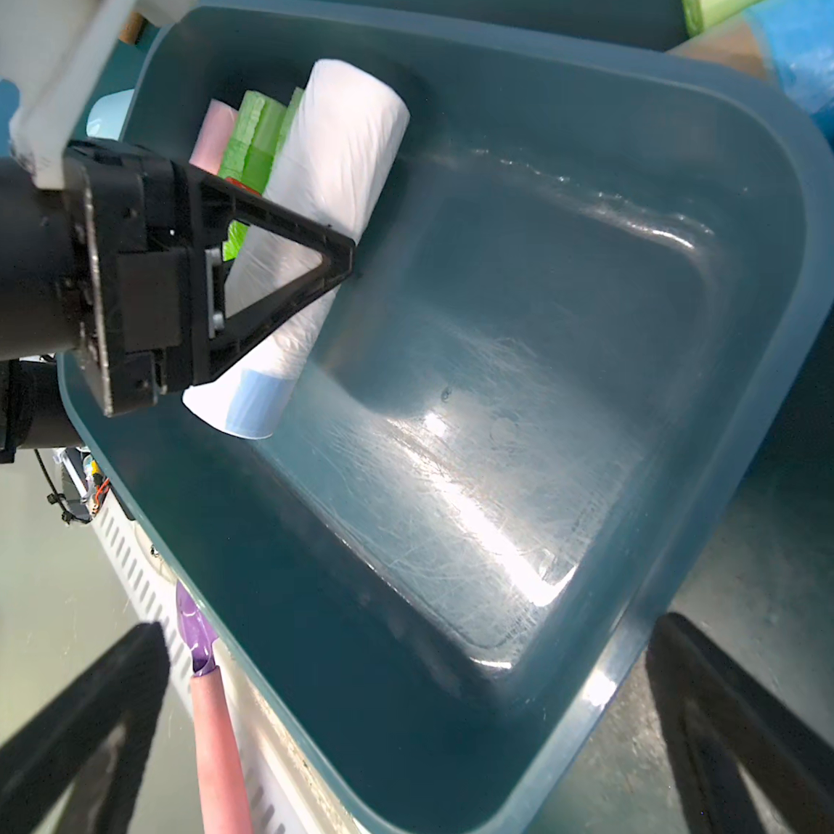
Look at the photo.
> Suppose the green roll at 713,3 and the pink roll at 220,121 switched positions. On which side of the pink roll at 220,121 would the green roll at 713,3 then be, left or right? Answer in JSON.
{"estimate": "left"}
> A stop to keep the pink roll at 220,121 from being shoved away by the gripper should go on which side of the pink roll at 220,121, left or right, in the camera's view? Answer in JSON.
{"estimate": "left"}
